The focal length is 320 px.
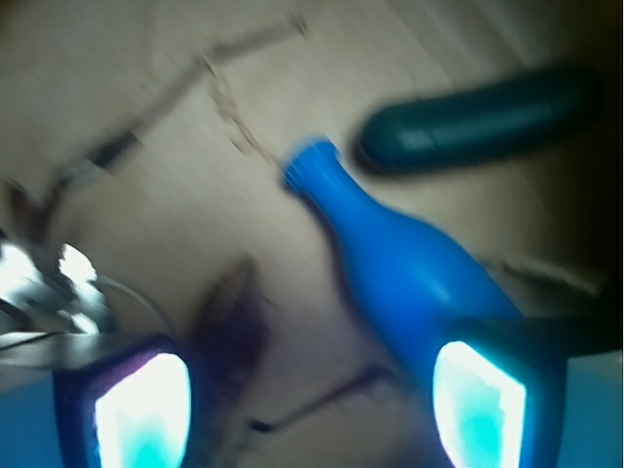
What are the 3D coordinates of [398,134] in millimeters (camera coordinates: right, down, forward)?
(30, -31, 95)

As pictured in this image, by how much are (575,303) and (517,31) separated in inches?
3.97

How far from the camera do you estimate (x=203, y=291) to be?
3.94 inches

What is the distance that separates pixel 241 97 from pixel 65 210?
64 mm

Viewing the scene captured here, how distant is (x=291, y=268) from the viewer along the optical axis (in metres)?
0.103

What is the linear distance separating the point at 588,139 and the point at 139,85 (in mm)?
153

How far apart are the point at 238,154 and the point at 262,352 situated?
0.063 m

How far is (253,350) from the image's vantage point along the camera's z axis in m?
0.102

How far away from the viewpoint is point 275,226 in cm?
10.2

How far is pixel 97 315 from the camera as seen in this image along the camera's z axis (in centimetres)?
9.6

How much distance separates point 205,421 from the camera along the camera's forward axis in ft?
0.330

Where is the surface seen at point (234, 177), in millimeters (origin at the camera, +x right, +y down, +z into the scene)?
(-19, -19, 100)

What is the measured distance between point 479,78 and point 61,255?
149 millimetres

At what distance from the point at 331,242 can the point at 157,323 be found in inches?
2.37

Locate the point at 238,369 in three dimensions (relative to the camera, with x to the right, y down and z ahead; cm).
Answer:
(-1.9, 4.2, 10.2)

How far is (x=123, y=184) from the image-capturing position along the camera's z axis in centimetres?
9.6

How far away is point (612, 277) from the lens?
107 mm

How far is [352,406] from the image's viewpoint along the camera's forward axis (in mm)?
106
